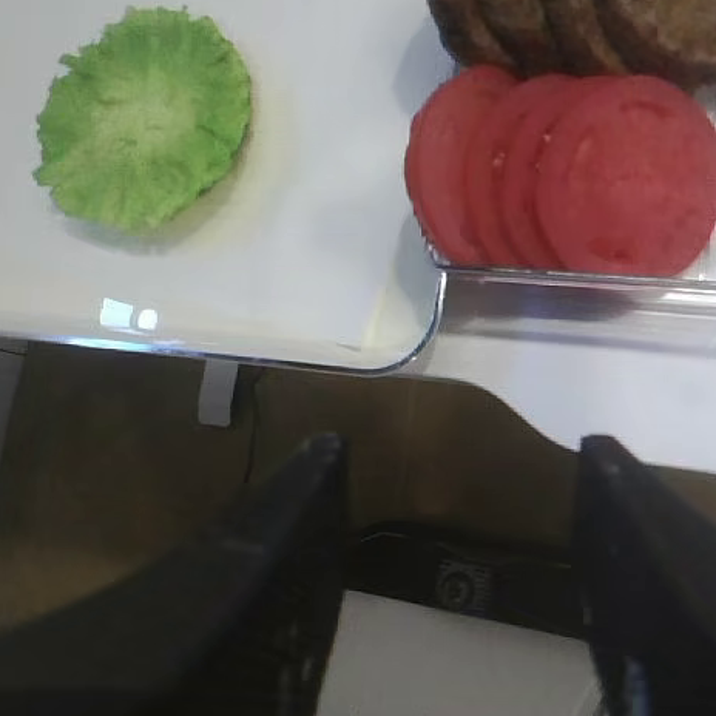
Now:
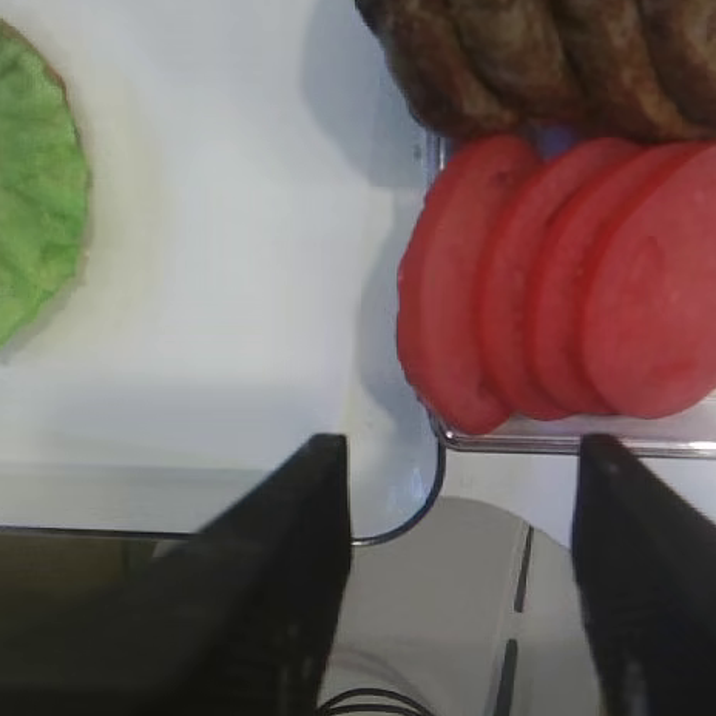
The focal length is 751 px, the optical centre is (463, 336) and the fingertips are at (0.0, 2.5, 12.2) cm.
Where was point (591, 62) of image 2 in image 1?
[560, 20]
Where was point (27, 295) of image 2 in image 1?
[191, 190]
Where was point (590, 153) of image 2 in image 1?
[557, 80]
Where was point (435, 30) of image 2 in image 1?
out of view
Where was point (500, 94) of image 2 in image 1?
[501, 39]
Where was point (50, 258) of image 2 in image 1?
[212, 167]
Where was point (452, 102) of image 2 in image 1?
[465, 32]
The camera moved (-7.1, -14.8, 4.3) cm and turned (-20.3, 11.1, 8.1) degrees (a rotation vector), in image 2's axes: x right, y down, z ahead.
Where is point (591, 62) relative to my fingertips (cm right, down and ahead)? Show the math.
Match in image 1: (560, 20)
Lens distortion: small
Without the rotation = (560, 20) rotated by (20.3, -11.1, -8.1) degrees = (339, -370)
Shift in y = -370 - 62 = -432 px
Pixels from centre = -370 - 336 = -706 px
Depth = (focal length * move down - pixels from centre * move ahead) / shift = (751 * (-14.8) - (-706) * 4.3) / (-432) = (-11114.8 - (-3035.8)) / (-432) = -8079 / (-432) = 18.7 cm
Right of the camera = (x - centre x) * depth / focal length = (591 - 463) * 18.7 / 751 = 3.2 cm
Down from the camera = (y - centre y) * depth / focal length = (62 - 336) * 18.7 / 751 = -6.8 cm
Offset = (right, down, depth) - fingertips = (3.2, -6.8, 18.7) - (0.0, 2.5, 12.2) = (3.2, -9.3, 6.5) cm
Would closing now pinch that exact spot? no
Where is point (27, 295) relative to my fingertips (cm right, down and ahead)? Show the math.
Match in image 1: (191, 190)
Lens distortion: small
Without the rotation = (191, 190) rotated by (20.3, -11.1, -8.1) degrees = (-92, -90)
Shift in y = -90 - 295 = -385 px
Pixels from centre = -90 - 336 = -426 px
Depth = (focal length * move down - pixels from centre * move ahead) / shift = (751 * (-14.8) - (-426) * 4.3) / (-385) = (-11114.8 - (-1831.8)) / (-385) = -9283 / (-385) = 24.1 cm
Right of the camera = (x - centre x) * depth / focal length = (27 - 463) * 24.1 / 751 = -14.0 cm
Down from the camera = (y - centre y) * depth / focal length = (295 - 336) * 24.1 / 751 = -1.3 cm
Offset = (right, down, depth) - fingertips = (-14.0, -1.3, 24.1) - (0.0, 2.5, 12.2) = (-14.0, -3.8, 11.9) cm
Would closing now pinch that exact spot? no
